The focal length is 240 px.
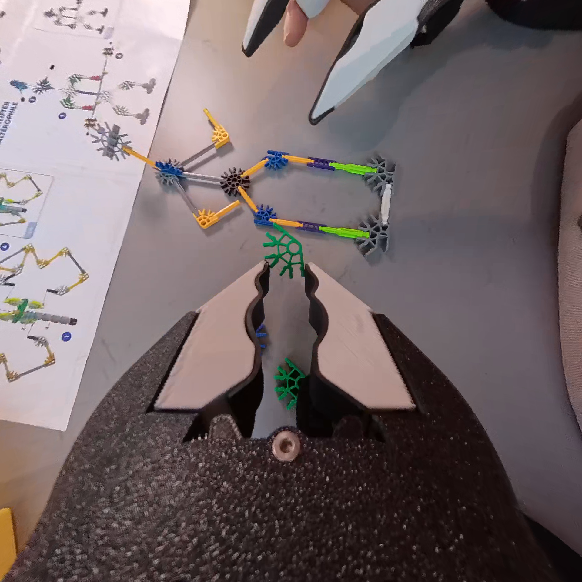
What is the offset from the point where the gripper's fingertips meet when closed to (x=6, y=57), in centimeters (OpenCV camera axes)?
(-25.1, -19.2, 6.3)

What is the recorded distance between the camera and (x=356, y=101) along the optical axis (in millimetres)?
207

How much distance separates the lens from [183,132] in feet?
0.670

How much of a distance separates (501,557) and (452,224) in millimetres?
195

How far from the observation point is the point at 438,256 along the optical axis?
182 millimetres

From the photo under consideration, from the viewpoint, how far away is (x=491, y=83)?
207 mm

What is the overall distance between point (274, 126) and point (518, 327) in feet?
0.787

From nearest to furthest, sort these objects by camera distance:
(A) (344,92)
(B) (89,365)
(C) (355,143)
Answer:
(A) (344,92)
(B) (89,365)
(C) (355,143)

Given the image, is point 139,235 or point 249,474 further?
point 139,235

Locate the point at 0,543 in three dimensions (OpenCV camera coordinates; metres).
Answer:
(-0.168, 0.146, 0.141)

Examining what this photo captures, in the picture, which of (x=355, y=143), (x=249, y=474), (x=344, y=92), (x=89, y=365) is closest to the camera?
(x=249, y=474)

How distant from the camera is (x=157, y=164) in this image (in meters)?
0.186

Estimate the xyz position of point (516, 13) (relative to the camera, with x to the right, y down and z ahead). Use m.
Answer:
(0.197, -0.242, 0.213)

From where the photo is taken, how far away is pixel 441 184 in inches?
7.55

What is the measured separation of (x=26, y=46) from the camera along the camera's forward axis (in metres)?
0.219

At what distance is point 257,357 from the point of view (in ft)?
0.253

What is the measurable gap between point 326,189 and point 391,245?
0.067 metres

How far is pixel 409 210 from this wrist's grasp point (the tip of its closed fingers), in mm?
110

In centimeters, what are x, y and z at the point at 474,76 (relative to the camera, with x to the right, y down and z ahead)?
(15.7, -18.3, 20.9)

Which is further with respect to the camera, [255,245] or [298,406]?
[255,245]

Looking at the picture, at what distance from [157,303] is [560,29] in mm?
412

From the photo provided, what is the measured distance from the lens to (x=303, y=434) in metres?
0.161

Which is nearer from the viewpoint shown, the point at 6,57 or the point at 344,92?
the point at 344,92

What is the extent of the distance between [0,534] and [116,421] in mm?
188

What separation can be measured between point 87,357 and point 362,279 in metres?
0.204

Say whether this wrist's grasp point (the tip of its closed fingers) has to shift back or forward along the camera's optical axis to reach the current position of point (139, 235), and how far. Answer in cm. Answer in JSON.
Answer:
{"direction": "forward", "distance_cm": 3.6}

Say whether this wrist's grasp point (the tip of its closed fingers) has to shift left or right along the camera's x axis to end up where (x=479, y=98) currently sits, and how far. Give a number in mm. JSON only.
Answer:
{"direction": "right", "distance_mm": 158}
